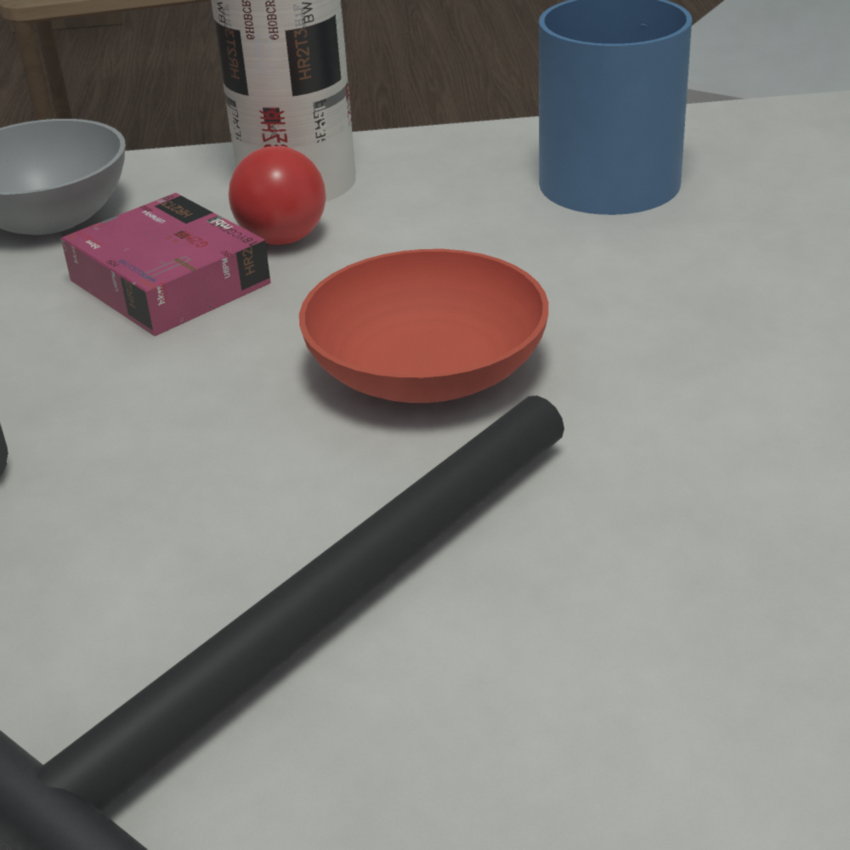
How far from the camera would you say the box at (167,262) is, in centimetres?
71.7 cm
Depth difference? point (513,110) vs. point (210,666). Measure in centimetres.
219.8 cm
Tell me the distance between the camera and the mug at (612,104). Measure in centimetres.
75.8 cm
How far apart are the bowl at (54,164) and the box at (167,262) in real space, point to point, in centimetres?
19.0 cm
